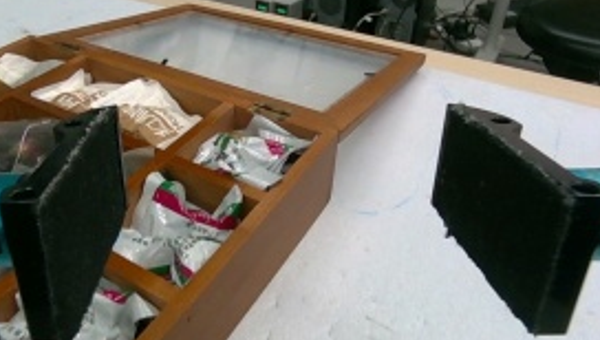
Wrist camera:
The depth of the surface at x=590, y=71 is 101 cm.
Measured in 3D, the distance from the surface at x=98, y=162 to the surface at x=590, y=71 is 111 cm.
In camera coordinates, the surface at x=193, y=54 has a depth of 44 cm.
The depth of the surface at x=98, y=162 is 9 cm.
